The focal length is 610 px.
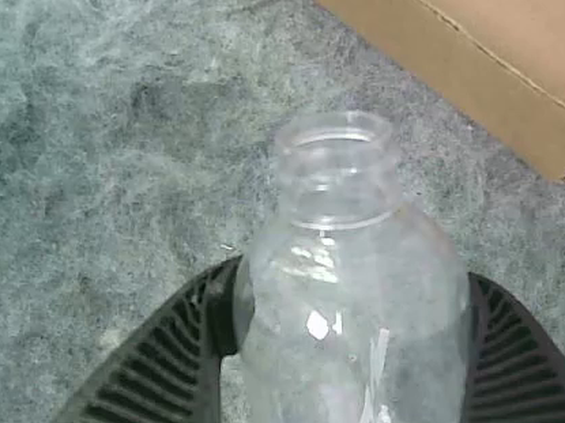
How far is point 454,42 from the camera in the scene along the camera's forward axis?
0.161 meters

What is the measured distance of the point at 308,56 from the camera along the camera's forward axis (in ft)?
0.693

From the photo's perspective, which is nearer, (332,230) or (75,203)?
(332,230)

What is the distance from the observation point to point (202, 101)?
0.214m

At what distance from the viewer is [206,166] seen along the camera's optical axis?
21.2cm

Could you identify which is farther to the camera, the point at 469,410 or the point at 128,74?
the point at 128,74

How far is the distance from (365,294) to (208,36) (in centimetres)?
12.9

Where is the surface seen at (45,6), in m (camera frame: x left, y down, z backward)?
(0.083, -0.073, -0.225)

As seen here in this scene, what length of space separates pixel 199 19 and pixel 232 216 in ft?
0.232

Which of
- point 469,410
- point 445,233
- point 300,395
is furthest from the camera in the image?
point 445,233

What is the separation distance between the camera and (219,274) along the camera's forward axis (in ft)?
0.430

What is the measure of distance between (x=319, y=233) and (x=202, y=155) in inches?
3.62

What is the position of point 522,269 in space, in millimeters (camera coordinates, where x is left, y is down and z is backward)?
(-78, 19, -195)

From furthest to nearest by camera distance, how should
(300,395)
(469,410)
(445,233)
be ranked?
(445,233)
(300,395)
(469,410)

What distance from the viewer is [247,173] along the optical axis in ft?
0.688

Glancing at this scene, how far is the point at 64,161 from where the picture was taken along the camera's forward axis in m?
0.218

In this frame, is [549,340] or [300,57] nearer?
[549,340]

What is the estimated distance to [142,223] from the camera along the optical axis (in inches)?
8.36

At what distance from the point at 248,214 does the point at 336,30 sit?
0.071m

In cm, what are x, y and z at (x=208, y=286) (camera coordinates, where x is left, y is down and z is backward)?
(1.4, 1.5, -12.5)

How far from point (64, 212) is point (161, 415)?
5.42 inches

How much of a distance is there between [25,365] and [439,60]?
0.164m

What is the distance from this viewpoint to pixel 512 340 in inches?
4.12
